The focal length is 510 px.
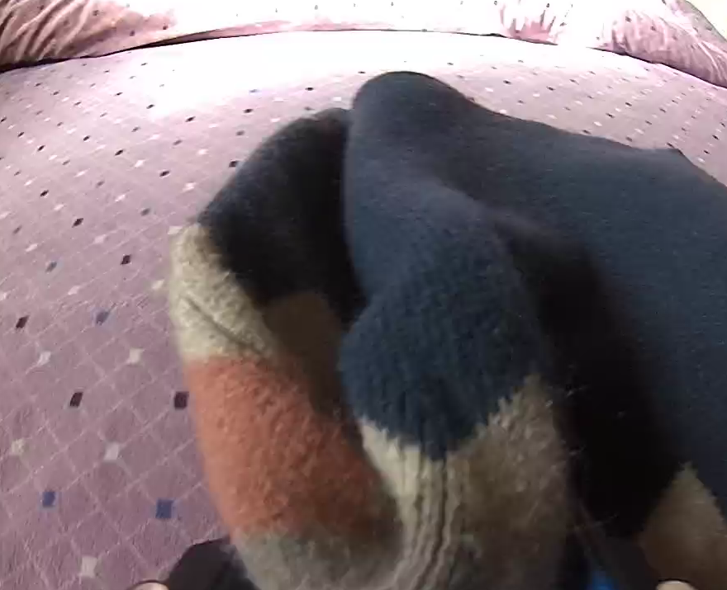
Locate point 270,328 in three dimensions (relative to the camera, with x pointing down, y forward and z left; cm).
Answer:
(0.6, 9.8, 1.8)

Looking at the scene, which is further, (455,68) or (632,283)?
(455,68)

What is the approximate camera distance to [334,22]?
0.645m

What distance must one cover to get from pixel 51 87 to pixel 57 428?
21.23 inches

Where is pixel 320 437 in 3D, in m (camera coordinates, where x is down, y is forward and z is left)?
(0.023, 0.079, 0.007)

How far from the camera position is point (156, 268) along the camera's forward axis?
10.22 inches

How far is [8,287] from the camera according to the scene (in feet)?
0.814

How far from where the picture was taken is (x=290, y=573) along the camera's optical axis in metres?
0.068

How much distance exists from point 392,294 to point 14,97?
67.9cm

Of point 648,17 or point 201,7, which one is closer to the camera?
point 201,7

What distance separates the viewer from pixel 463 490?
66 mm

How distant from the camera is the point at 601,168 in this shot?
21.5 centimetres

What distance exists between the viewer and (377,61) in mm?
538

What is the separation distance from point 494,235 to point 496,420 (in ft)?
0.145

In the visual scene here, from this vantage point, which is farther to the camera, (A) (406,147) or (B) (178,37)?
(B) (178,37)

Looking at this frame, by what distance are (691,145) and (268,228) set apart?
520 mm

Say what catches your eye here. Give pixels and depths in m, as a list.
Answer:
- small knit sweater (491, 314): 0.084 m

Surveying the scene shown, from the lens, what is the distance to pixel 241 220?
128 mm
